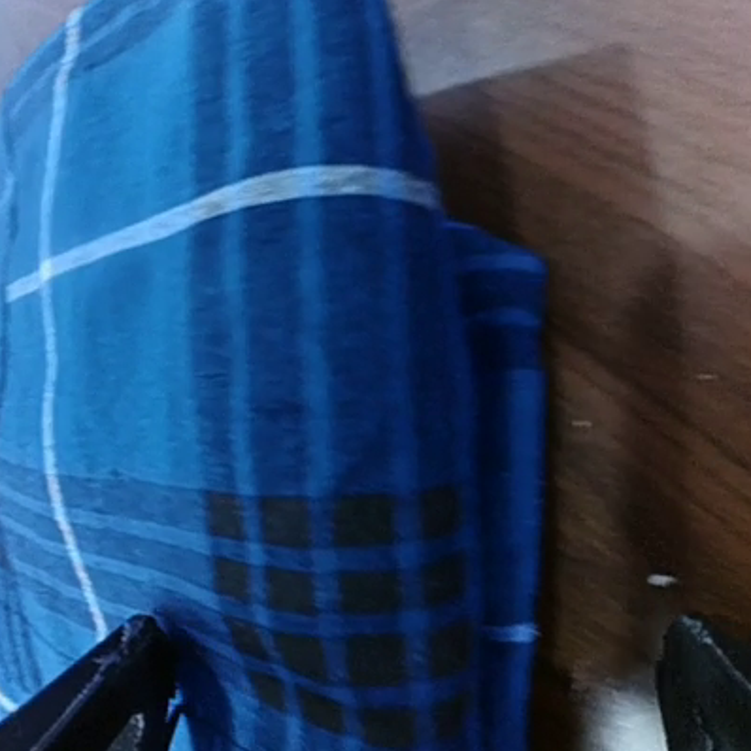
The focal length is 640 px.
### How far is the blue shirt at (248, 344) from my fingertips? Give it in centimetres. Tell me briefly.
Approximately 5.8 cm.

